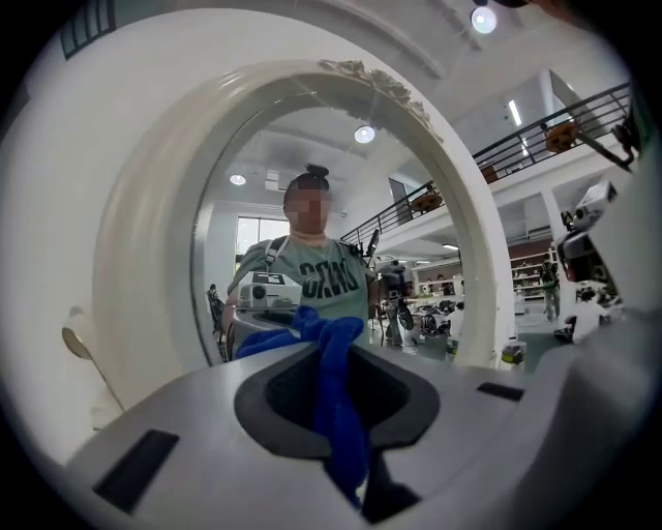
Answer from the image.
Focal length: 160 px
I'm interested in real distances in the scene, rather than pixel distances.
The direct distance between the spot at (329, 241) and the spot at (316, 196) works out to 197 millimetres.
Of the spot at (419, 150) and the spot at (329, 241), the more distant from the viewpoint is the spot at (329, 241).
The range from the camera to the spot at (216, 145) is 88 millimetres.
